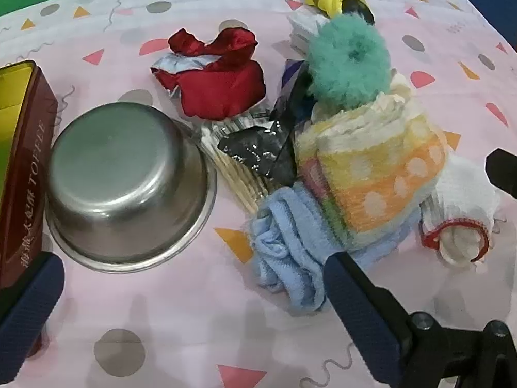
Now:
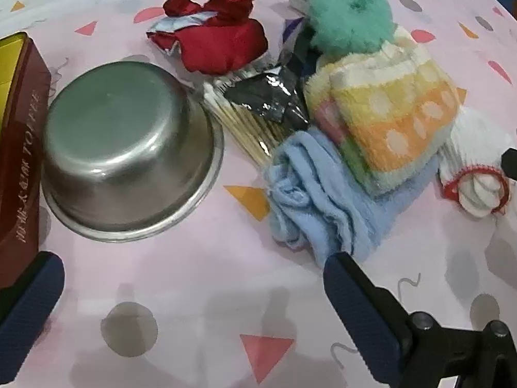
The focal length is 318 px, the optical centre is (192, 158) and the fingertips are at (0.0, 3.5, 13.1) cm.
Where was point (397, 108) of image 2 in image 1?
[379, 171]
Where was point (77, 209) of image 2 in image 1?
[77, 240]
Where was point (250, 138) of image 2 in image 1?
[241, 184]
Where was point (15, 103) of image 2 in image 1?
[23, 131]
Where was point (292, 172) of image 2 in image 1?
[274, 226]
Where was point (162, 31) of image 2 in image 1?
[165, 70]
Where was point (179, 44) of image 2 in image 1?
[180, 89]
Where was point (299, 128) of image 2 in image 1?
[284, 184]
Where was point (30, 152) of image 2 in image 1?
[35, 182]
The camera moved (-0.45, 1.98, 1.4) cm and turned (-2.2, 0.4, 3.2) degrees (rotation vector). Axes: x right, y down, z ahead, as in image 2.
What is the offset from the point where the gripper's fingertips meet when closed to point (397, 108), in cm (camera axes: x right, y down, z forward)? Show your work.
Match in image 1: (379, 171)
Lens distortion: too large to triangulate
Estimated depth ≈ 13.0 cm
Right of the camera ≈ 10.0 cm
Down from the camera ≈ -2.4 cm
From the fingertips = (right, down, depth) − fingertips = (10.0, -2.4, 13.0) − (0.0, 3.5, 13.1) = (10.0, -5.9, -0.1) cm
Would closing now pinch that exact spot? no
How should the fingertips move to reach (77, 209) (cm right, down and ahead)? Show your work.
Match in image 1: (77, 240)
Lens distortion: too large to triangulate
Estimated depth ≈ 17.6 cm
Right of the camera ≈ -6.8 cm
Down from the camera ≈ 3.0 cm
From the fingertips = (right, down, depth) − fingertips = (-6.8, 3.0, 17.6) − (0.0, 3.5, 13.1) = (-6.8, -0.5, 4.5) cm
Would closing now pinch that exact spot? no
